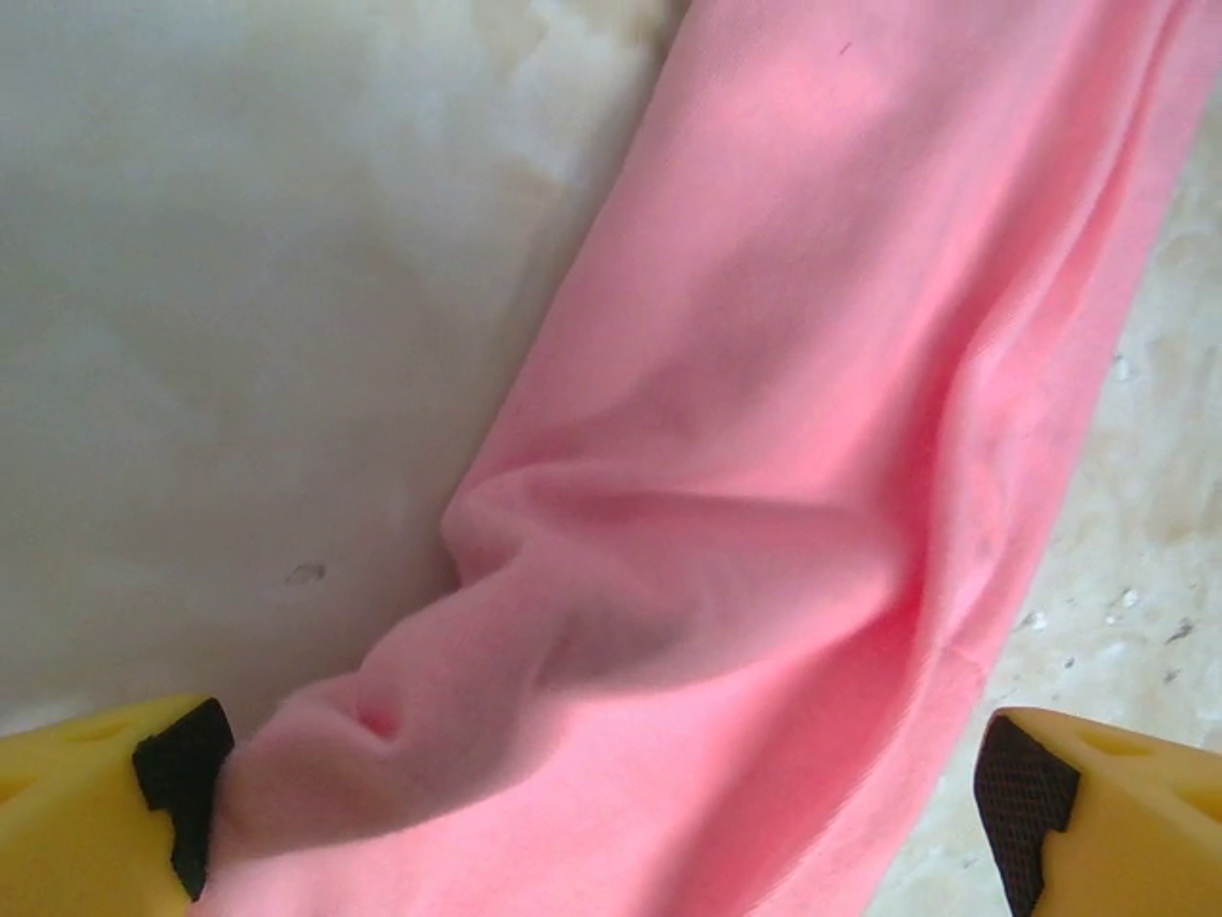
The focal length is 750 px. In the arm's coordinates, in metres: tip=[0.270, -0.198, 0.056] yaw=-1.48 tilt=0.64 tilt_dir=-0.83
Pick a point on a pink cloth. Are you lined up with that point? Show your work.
Pink cloth: at (749, 520)
Going straight down, the gripper lands at: (515, 670)
Gap right in the image ≈ 0.055 m
Gap up in the image ≈ 0.018 m
Image right, in the arm's axes = (cos(yaw), sin(yaw)) = (cos(-1.48), sin(-1.48)) = (0.091, -0.996)
Image up, in the arm's axes = (-sin(yaw), cos(yaw)) = (0.996, 0.091)
Move = gap right × image right + gap up × image up = 0.055 × (0.091, -0.996) + 0.018 × (0.996, 0.091) = (0.023, -0.053) m
New position = tip + move = (0.270, -0.198) + (0.023, -0.053) = (0.293, -0.251) m
Length of the move = √(0.023² + (-0.053)²) = 0.058 m
Lined up (within 0.02 m)? 0.058 ≥ 0.02, so no
